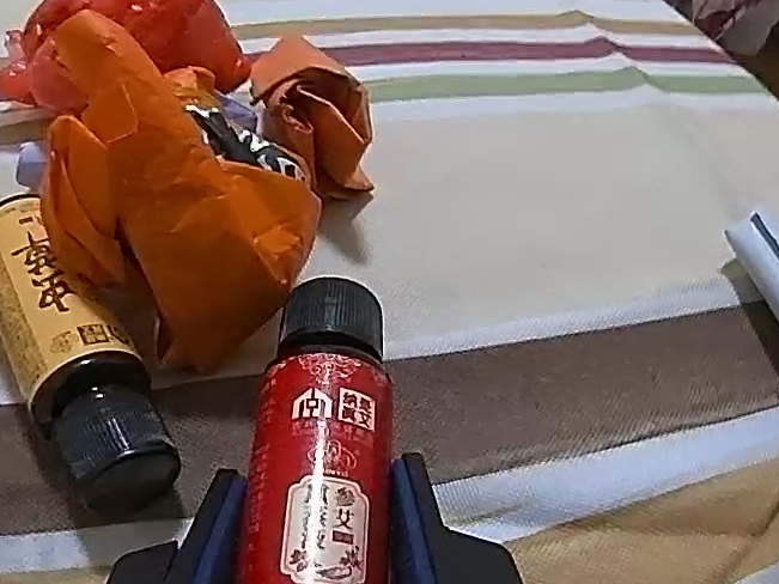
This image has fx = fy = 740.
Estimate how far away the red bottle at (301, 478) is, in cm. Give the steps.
Physical size ≈ 2.2 cm
Edges: (246, 477), (389, 481)
Size in pixels = √((389 − 246)² + (481 − 477)²) = 143 px
Depth = focal length × physical size / size in pixels = 740 × 2.2 / 143 = 11.4 cm
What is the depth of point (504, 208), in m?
0.180
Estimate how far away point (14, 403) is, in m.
0.140
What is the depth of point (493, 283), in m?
0.164
